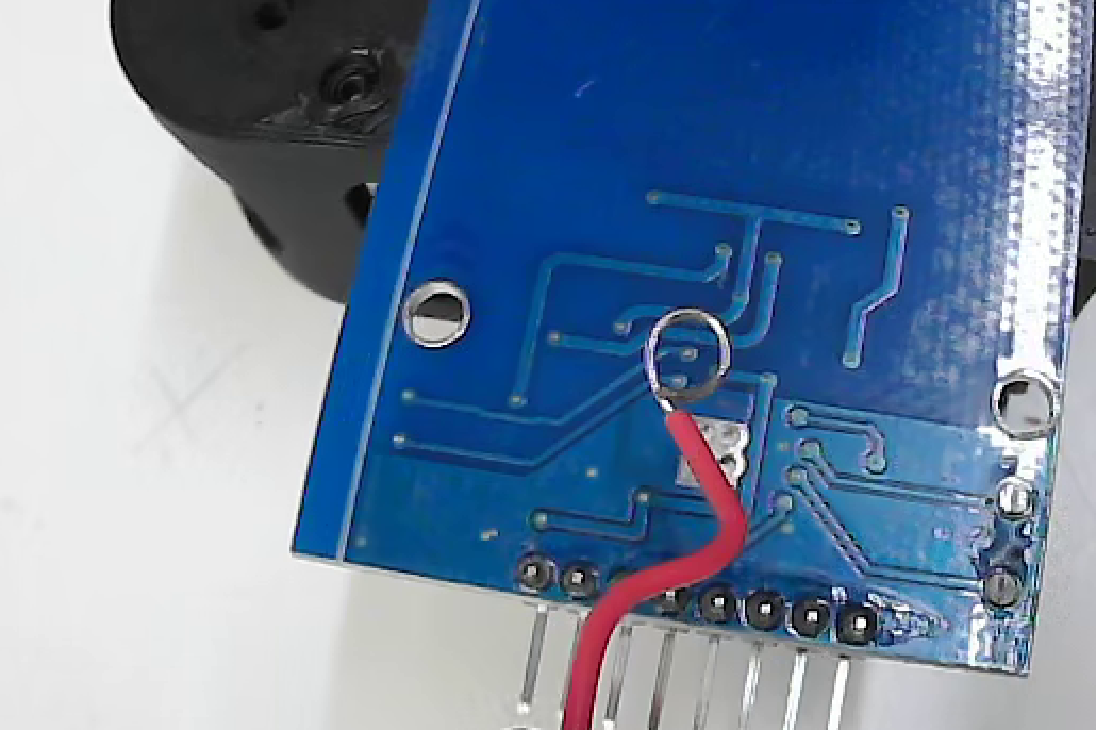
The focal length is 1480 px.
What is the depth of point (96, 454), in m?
0.261
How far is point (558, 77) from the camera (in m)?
0.184
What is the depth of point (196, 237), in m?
0.270
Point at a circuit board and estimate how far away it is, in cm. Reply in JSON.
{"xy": [833, 118], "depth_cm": 18.1}
